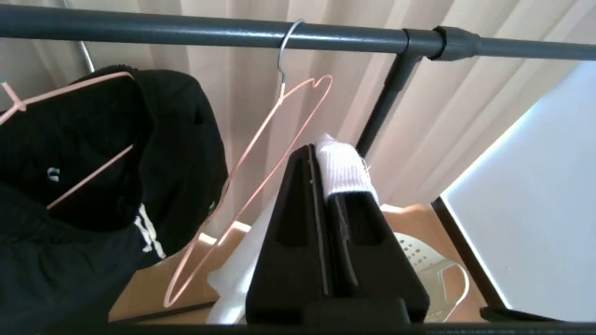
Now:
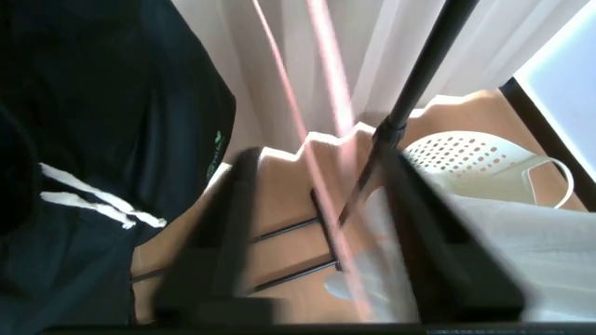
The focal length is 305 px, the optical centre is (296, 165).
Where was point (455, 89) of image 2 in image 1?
[398, 201]
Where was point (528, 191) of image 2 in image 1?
[441, 288]
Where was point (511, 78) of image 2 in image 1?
[439, 197]
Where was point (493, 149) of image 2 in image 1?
[417, 250]
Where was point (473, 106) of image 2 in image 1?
[409, 215]
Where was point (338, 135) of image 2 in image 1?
hidden
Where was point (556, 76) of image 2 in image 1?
[468, 201]
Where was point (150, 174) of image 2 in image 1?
[164, 220]
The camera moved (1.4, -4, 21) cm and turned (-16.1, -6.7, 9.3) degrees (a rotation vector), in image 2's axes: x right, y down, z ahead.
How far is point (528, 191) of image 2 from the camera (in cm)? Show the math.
Match in image 1: (441, 288)
Lens distortion: small
With the camera's turn undone = (441, 288) rotated by (16.1, 6.7, -9.3) degrees = (489, 174)
Disparity in x = 489 - 528 = -39 px
Pixels from centre = 489 - 296 = 193 px
Depth = (focal length * move right - pixels from centre * move ahead) / disparity = (305 * 1.4 - 193 * 21) / (-39) = (427 - 4053) / (-39) = -3626 / (-39) = 93.0 cm
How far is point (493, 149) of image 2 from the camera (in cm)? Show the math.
Match in image 1: (417, 250)
Lens distortion: small
With the camera's turn undone = (417, 250) rotated by (16.1, 6.7, -9.3) degrees = (462, 141)
Disparity in x = 462 - 493 = -31 px
Pixels from centre = 462 - 296 = 166 px
Depth = (focal length * move right - pixels from centre * move ahead) / disparity = (305 * 1.4 - 166 * 21) / (-31) = (427 - 3486) / (-31) = -3059 / (-31) = 98.7 cm
